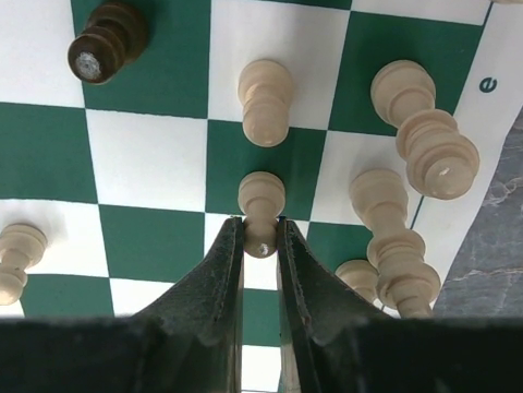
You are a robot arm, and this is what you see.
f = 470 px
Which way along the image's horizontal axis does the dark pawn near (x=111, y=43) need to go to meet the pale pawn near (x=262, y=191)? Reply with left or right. Right
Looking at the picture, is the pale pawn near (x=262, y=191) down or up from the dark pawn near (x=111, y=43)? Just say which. Down
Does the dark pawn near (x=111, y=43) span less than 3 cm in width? Yes
